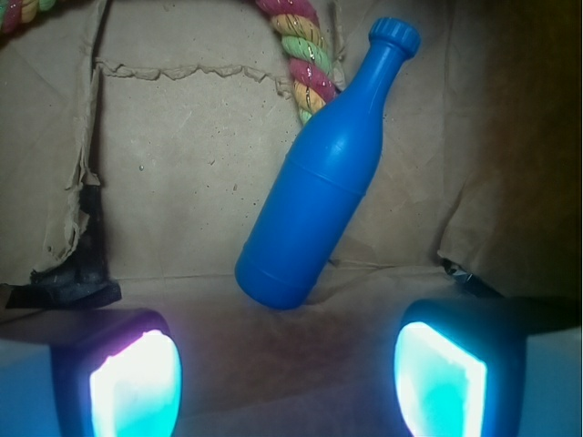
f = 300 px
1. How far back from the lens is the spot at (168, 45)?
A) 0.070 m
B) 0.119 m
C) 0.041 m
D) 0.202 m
B
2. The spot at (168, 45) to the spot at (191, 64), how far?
0.012 m
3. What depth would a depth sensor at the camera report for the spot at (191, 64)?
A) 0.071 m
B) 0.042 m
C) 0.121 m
C
